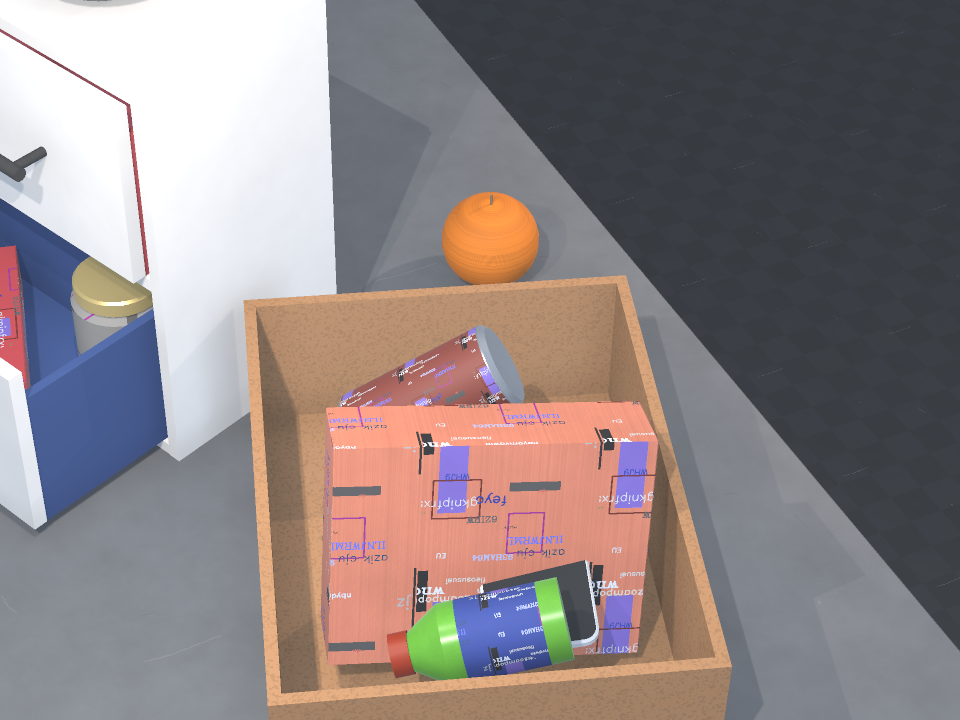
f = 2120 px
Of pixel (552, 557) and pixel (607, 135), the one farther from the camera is pixel (607, 135).
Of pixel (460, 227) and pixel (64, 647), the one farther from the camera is pixel (460, 227).
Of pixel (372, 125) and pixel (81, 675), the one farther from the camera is pixel (372, 125).
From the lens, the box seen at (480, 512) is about 1.4 m away.
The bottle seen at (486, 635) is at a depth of 1.4 m.
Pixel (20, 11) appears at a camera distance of 1.5 m.
